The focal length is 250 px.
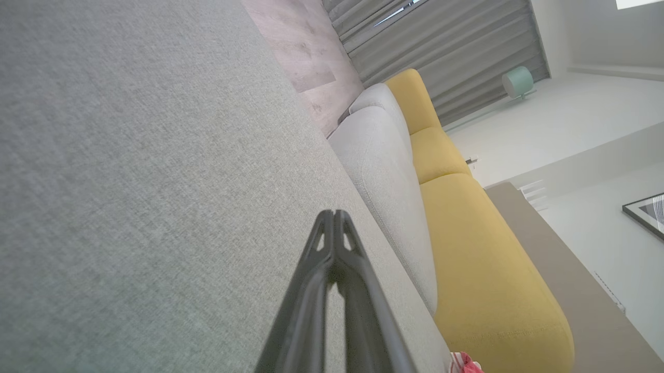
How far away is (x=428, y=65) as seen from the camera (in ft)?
10.275

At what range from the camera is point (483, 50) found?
2945mm

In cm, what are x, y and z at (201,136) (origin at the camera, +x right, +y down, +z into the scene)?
(-8.6, -4.1, 16.6)

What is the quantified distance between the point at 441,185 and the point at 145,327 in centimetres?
164.2

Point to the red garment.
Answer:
[466,363]

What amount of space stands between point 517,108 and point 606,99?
0.791 metres

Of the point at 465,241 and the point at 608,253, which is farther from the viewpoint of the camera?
the point at 608,253

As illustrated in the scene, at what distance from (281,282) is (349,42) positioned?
11.844 ft

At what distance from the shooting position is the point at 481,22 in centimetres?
282.2

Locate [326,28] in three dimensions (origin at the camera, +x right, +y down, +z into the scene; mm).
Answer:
(-54, -1796, 2658)

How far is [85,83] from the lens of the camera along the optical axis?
118 mm

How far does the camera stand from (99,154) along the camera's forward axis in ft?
0.371

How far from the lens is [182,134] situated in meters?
0.155

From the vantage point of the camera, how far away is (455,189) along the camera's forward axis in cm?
144.1

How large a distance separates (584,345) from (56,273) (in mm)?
1278

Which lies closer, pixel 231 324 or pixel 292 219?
pixel 231 324

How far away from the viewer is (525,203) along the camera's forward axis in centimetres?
150.0
